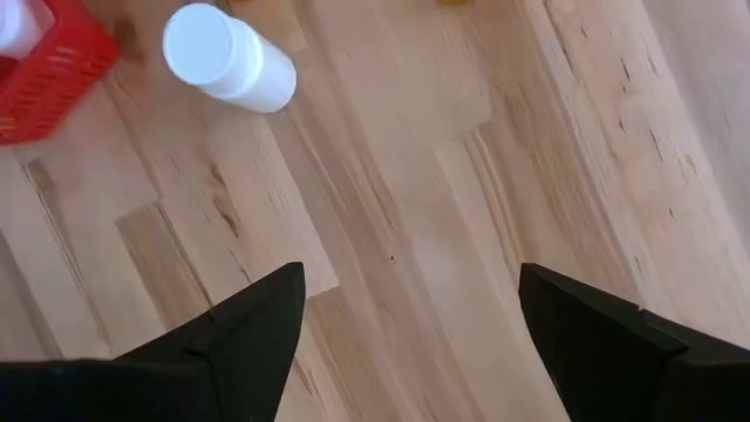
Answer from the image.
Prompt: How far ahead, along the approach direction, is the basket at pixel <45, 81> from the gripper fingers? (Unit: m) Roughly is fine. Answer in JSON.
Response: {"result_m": 0.13}

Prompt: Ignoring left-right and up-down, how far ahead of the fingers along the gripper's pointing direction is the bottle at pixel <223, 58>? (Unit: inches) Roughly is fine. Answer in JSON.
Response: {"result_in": 3}

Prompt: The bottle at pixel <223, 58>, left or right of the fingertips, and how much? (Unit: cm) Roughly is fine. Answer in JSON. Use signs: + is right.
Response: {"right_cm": -8}

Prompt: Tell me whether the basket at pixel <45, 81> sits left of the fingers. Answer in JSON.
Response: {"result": true}

